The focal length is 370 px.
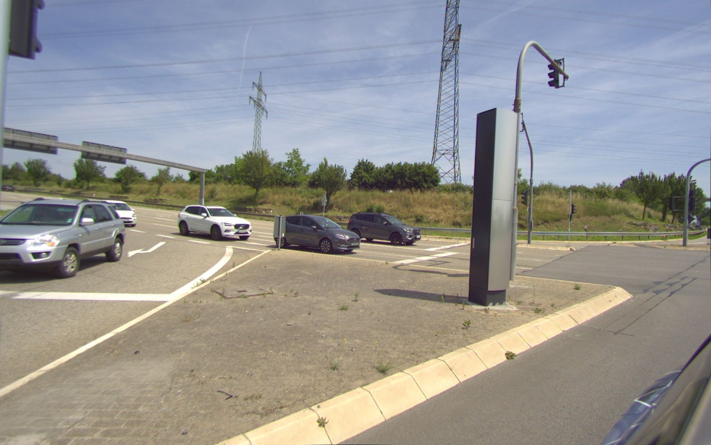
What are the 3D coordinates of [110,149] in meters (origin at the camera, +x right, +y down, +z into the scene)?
(-30.18, -8.30, 46.24)

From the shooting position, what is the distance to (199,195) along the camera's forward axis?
186ft

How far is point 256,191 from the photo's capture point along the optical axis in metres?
56.1

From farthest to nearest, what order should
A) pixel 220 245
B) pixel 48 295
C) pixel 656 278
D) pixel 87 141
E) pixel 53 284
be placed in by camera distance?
pixel 87 141 → pixel 220 245 → pixel 656 278 → pixel 53 284 → pixel 48 295

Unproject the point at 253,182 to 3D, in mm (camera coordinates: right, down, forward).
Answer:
(-13642, -4817, 51294)

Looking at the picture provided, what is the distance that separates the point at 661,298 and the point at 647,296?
0.70 ft

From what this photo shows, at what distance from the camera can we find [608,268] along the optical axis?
12235mm

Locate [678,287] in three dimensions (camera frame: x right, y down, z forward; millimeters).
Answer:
(7733, 1572, 8667)

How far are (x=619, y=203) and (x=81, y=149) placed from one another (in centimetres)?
6334

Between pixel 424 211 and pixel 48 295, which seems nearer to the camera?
pixel 48 295

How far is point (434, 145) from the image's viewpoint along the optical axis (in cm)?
6778

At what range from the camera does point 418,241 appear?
22925mm

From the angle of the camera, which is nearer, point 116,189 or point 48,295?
point 48,295

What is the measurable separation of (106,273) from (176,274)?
1663 millimetres

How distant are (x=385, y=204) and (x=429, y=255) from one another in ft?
97.6

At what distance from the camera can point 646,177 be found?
4281 centimetres

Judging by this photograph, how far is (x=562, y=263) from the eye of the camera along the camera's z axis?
1330cm

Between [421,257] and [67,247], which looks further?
[421,257]

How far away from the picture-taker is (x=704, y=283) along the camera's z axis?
936cm

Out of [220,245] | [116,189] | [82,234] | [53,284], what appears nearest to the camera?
[53,284]

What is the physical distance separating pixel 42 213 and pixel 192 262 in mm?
3765

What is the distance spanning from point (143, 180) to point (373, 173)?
170ft

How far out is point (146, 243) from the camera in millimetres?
15701
